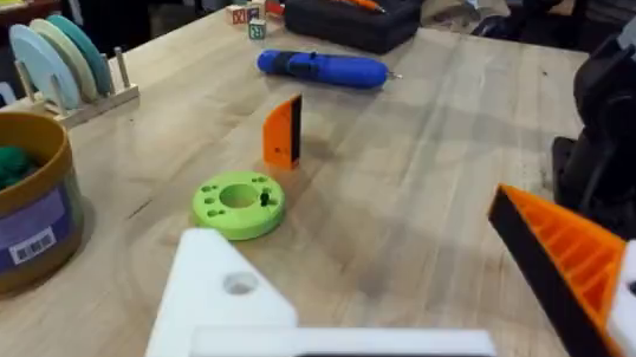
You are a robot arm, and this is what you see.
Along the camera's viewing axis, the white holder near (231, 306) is 12 centimetres out.
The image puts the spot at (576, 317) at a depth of 15 centimetres.
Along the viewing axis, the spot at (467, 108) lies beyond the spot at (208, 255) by 49 centimetres.
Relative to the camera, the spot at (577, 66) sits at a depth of 78 centimetres.
